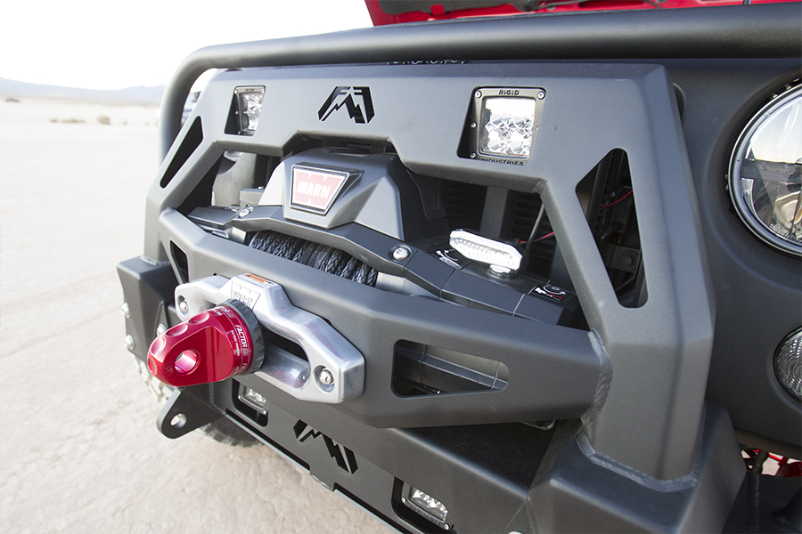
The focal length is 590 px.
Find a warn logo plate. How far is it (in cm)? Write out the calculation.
Position in the image: (315, 188)
Edge pixels: (292, 191), (344, 183)
Size in the image = √((344 − 292)² + (191 − 183)²) = 53 px
Actual size ≈ 6.9 cm
Depth = focal length × actual size / size in the image = 590 × 6.9 / 53 = 76.8 cm
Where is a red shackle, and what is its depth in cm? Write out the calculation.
Position in the image: (208, 347)
Edge pixels: (148, 368), (260, 328)
Size in the image = √((260 − 148)² + (368 − 328)²) = 119 px
Actual size ≈ 13.6 cm
Depth = focal length × actual size / size in the image = 590 × 13.6 / 119 = 67.4 cm
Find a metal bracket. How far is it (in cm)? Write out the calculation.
Position in the image: (291, 324)
Edge pixels: (200, 279), (361, 392)
Size in the image = √((361 − 200)² + (392 − 279)²) = 197 px
Actual size ≈ 23.2 cm
Depth = focal length × actual size / size in the image = 590 × 23.2 / 197 = 69.5 cm
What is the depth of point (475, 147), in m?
0.67
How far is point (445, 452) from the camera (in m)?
0.67
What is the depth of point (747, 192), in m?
0.60
